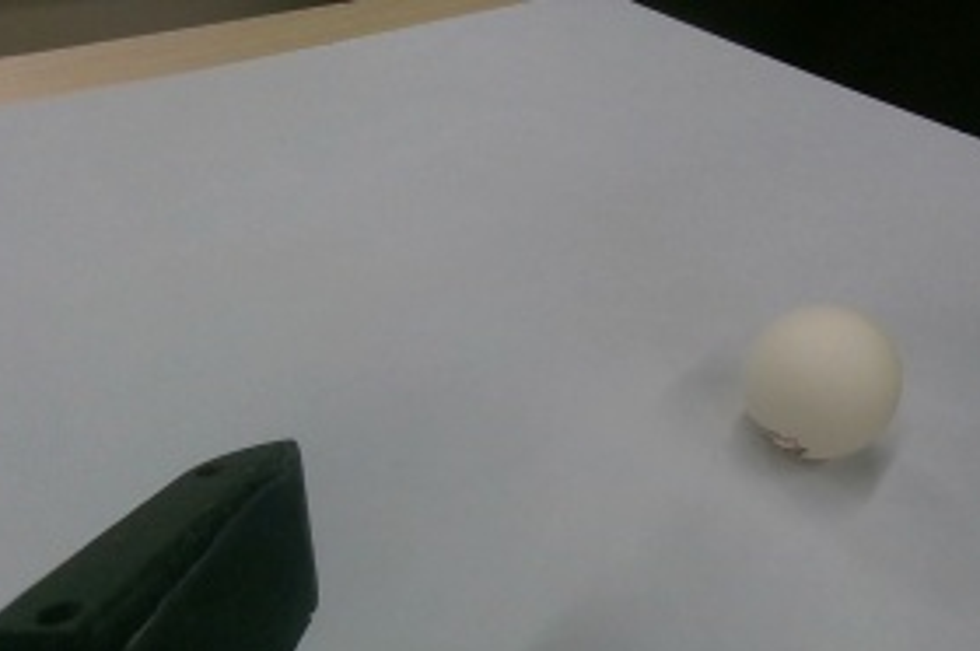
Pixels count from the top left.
### Does the white ball at x=820, y=362 fit in 6.7 cm of space side to side? Yes or no?
yes

### Quick one: depth of the white ball at x=820, y=362? Answer in a sentence.
It's 18 cm away.

